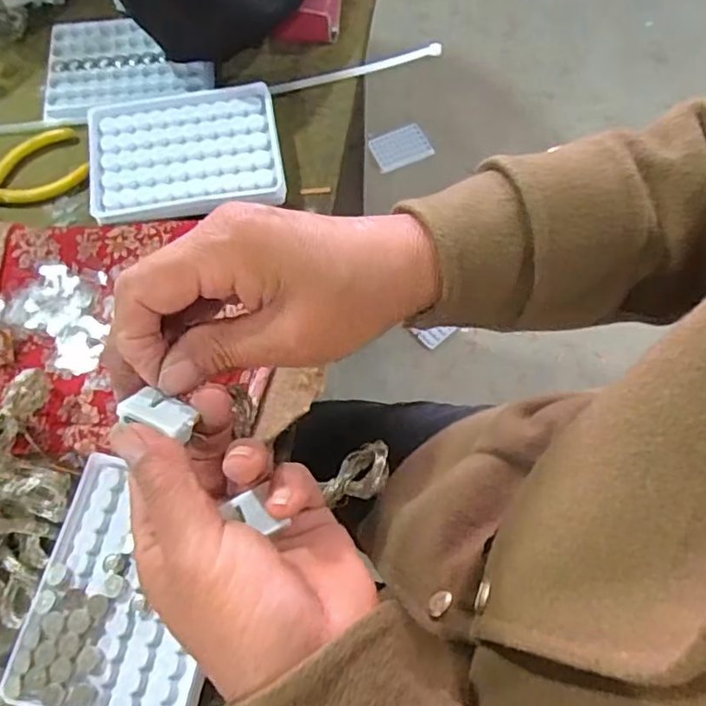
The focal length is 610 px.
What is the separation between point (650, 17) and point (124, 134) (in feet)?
4.706

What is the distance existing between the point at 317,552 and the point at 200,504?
5.3 centimetres

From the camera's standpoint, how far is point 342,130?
0.457 metres

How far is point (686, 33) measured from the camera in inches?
56.10

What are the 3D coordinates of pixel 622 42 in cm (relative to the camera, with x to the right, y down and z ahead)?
(61.4, -70.6, 139.4)

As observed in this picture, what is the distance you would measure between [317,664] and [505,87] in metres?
1.370

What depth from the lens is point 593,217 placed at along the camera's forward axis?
0.260m

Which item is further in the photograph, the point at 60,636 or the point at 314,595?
the point at 60,636

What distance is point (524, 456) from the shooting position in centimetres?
38.6

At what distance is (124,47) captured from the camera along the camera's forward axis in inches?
18.57

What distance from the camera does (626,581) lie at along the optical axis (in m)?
0.204

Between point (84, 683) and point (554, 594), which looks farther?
point (84, 683)

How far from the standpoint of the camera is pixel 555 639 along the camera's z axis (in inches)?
8.40

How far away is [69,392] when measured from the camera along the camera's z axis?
36.5 cm

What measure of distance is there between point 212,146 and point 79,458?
0.739ft

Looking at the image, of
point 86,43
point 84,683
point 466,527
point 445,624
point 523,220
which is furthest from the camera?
point 86,43

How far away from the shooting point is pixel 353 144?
69.1 centimetres

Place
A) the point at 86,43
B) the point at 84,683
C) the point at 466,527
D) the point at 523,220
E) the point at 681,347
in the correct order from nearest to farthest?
1. the point at 681,347
2. the point at 523,220
3. the point at 84,683
4. the point at 466,527
5. the point at 86,43

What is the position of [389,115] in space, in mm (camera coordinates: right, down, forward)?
(76, -499, 1282)

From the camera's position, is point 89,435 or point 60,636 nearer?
point 60,636

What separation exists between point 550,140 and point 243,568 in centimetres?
140.8

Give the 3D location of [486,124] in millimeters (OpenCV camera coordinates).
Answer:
(294, -500, 1341)

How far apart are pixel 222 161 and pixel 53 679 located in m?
0.323
